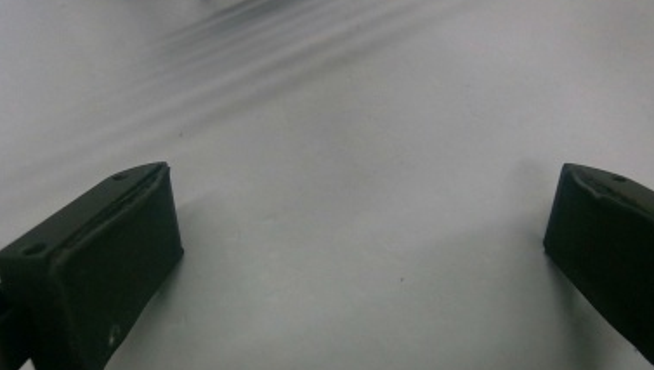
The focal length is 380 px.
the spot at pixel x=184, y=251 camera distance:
0.101 m.
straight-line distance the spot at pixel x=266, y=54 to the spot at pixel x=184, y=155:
0.042 m.
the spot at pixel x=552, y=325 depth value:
0.091 m.
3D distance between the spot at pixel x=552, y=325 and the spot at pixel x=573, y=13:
0.106 m.
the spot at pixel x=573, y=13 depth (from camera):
0.127 m.
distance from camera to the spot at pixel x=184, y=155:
0.111 m.
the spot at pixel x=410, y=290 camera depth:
0.095 m.
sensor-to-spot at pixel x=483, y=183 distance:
0.105 m.
